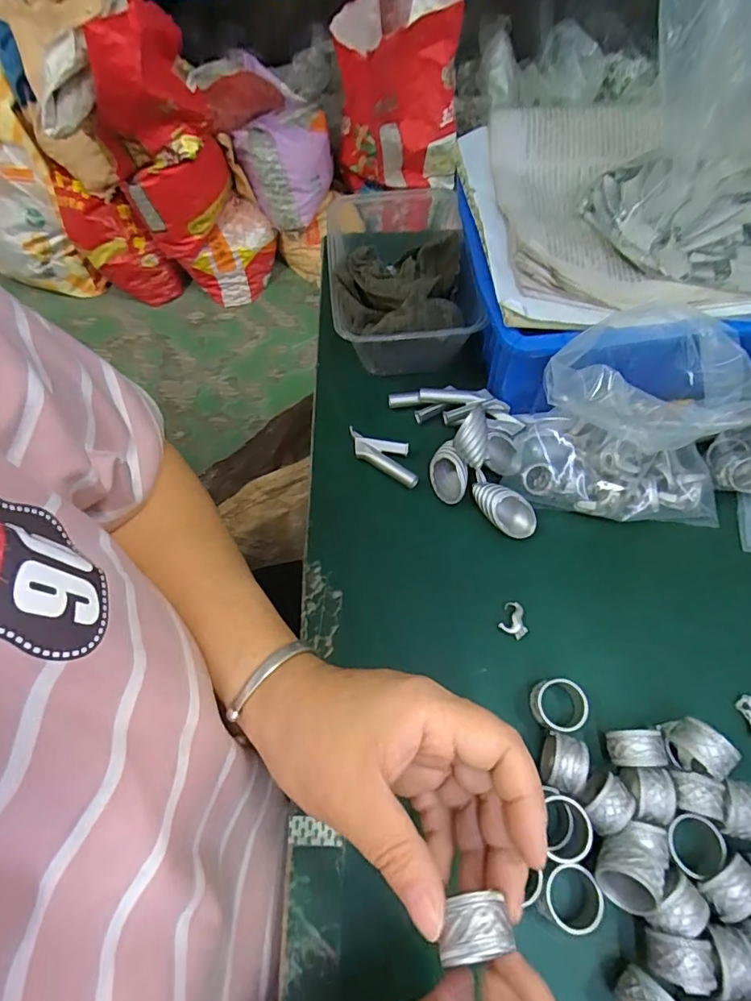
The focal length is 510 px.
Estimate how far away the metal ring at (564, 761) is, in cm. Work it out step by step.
Edges: (564, 733), (564, 794)
True span ≈ 3.2 cm
Span in the image = 794 - 733 = 61 px
Depth = focal length · true span / span in the image = 510 · 3.2 / 61 = 26.8 cm
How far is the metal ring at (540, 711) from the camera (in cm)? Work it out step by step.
Edges: (529, 705), (589, 705)
True span ≈ 3.4 cm
Span in the image = 589 - 529 = 60 px
Depth = focal length · true span / span in the image = 510 · 3.4 / 60 = 28.9 cm
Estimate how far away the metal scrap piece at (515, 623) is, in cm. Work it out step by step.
Edges: (515, 601), (515, 640)
True span ≈ 2.4 cm
Span in the image = 640 - 601 = 39 px
Depth = focal length · true span / span in the image = 510 · 2.4 / 39 = 31.4 cm
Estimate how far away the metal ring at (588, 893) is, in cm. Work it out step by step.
Edges: (571, 863), (571, 936)
True span ≈ 3.5 cm
Span in the image = 936 - 863 = 73 px
Depth = focal length · true span / span in the image = 510 · 3.5 / 73 = 24.5 cm
